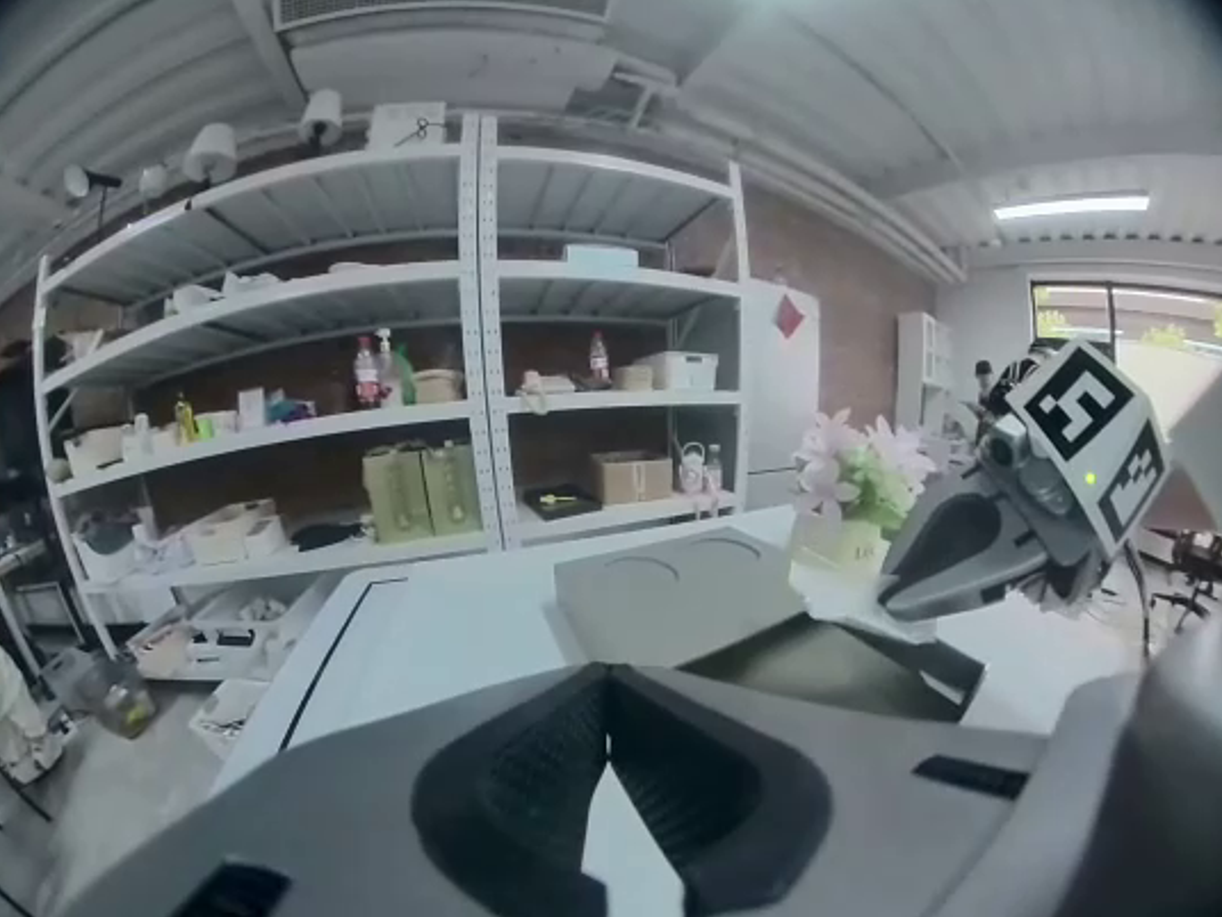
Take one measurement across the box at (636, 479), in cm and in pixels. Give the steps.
True size ~ 30.8 cm
Endpoints: (593, 479), (671, 479)
Size in pixels = 671 - 593 = 78 px
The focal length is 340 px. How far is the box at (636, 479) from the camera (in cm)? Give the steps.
Depth = focal length * true size / size in pixels = 340 * 30.8 / 78 = 134.3 cm
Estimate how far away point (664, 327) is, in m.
1.72
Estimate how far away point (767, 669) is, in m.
0.24
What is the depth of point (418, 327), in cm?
135.5
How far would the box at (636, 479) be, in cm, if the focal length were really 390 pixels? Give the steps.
Depth = focal length * true size / size in pixels = 390 * 30.8 / 78 = 154.0 cm
